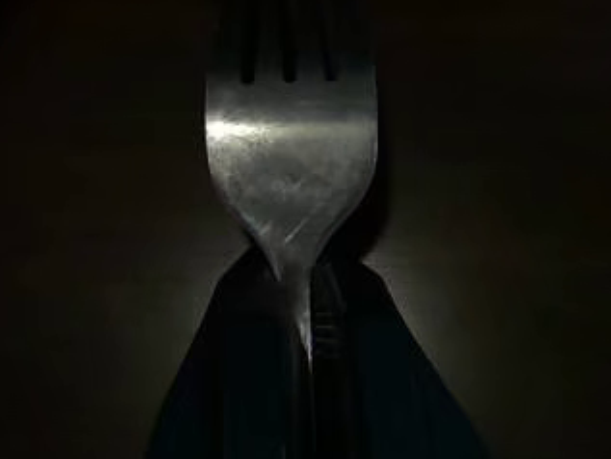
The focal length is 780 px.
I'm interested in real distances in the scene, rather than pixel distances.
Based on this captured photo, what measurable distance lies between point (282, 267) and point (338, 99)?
2.4 cm

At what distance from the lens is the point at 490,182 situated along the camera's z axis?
0.119 metres

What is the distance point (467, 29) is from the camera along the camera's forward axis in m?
0.126

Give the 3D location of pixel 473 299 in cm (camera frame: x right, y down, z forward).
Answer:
(2.3, 1.0, 11.6)

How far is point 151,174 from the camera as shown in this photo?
0.394ft

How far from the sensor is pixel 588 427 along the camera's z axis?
0.111 metres

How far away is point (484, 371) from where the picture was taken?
113 mm

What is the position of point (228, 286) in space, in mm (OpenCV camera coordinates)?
(-10, 7, 98)

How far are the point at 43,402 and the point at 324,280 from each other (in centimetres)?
4.6

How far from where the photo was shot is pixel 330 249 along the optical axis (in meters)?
0.118

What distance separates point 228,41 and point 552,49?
0.050 metres

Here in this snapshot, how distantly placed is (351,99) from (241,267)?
0.085 feet

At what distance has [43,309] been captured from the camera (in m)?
0.115

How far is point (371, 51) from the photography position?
0.106 m

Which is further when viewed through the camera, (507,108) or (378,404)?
(507,108)

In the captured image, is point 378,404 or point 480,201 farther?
point 480,201

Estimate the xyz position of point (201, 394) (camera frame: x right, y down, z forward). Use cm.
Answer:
(-1.1, 1.7, 8.1)

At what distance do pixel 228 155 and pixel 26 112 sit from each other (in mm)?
42

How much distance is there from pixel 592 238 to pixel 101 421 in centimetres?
7.3

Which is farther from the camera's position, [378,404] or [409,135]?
[409,135]

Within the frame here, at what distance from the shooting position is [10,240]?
0.385ft
